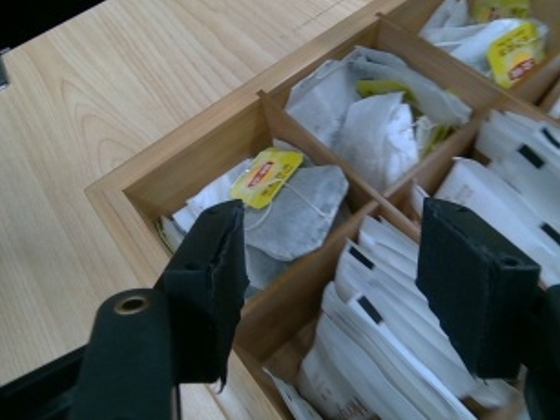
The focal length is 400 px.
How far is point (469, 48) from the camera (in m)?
0.189
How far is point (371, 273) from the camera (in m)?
0.125
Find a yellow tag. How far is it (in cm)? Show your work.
Pixel: (495, 6)
Edges: (475, 8), (529, 8)
Span in pixels = 529 - 475 = 54 px
Real span: about 2.6 cm
Depth = focal length * real span / span in pixels = 400 * 2.6 / 54 = 19.3 cm
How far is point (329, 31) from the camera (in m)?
0.180
